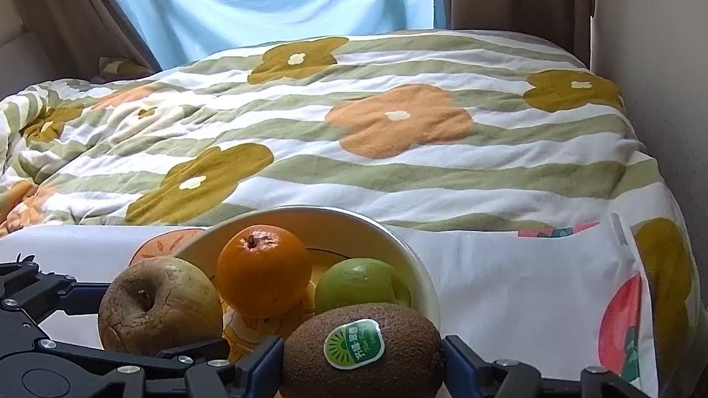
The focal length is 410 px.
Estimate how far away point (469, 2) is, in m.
1.115
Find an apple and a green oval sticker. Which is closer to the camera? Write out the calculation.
Apple: pixel (158, 314), depth ≈ 16.8 cm
Green oval sticker: pixel (354, 345), depth ≈ 12.3 cm
Compare the depths: 12.3 < 16.8
Closer: green oval sticker
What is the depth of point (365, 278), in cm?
21.2
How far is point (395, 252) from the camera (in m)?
0.251
